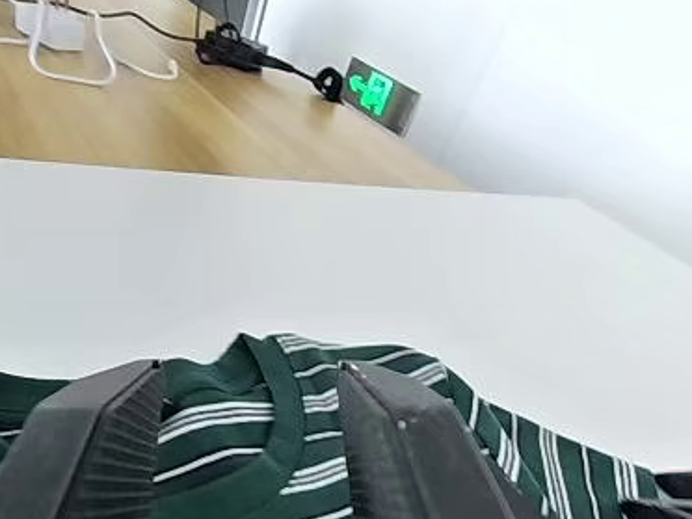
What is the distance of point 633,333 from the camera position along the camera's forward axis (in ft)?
1.556

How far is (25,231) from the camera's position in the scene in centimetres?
30.0

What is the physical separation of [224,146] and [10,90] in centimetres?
18.6

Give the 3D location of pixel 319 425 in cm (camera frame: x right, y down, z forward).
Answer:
(-1.2, 7.4, 24.6)

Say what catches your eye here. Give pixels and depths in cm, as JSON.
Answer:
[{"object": "collar", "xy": [226, 430], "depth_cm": 21.8}]

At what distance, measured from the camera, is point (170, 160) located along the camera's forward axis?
0.466m

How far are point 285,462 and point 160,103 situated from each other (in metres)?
0.462

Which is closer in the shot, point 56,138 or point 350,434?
point 350,434

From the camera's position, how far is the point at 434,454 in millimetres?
64

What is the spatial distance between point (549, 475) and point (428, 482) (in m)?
0.247

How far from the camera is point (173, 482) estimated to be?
19.0cm

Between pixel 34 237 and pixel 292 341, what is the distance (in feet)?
0.512

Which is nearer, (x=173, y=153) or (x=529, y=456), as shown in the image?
(x=529, y=456)

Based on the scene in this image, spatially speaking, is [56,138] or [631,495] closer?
[631,495]

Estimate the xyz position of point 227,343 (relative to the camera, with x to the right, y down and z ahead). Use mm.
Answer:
(-60, 42, 277)

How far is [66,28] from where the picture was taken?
2.010 feet

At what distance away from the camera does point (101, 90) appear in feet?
1.795

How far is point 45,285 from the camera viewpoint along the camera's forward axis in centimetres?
26.6
